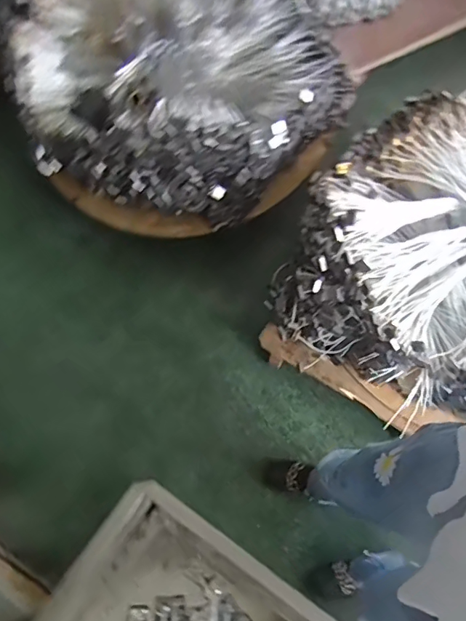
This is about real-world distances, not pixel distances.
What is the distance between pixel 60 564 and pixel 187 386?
24.81 inches

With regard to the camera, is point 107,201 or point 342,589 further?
point 107,201

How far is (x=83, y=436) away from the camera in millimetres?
1433

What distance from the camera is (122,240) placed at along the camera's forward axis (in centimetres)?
166.9

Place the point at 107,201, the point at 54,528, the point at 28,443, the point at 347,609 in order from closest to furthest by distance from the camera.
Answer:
the point at 347,609 → the point at 54,528 → the point at 28,443 → the point at 107,201

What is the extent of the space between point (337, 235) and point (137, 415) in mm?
822

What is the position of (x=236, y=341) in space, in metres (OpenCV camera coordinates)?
(0.010, 0.104, 1.469)

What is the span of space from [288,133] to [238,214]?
0.270 meters

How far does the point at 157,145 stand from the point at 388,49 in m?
1.042

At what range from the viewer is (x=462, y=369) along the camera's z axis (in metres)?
1.087

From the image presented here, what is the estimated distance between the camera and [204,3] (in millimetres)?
1802

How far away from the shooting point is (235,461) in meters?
1.337

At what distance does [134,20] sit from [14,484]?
144.7cm

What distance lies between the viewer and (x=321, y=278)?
47.54 inches

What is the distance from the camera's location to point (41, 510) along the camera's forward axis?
1.282m

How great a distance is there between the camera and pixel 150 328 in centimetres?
154.1

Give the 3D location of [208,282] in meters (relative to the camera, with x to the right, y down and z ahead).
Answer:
(-0.088, -0.089, 1.642)

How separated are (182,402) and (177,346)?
7.21 inches

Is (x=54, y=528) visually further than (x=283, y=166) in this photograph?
No

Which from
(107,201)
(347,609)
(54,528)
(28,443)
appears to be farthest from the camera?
(107,201)

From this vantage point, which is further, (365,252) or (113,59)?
(113,59)

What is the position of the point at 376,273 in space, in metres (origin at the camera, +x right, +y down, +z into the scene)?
(0.350, -0.084, 1.174)

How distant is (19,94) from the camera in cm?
139.7
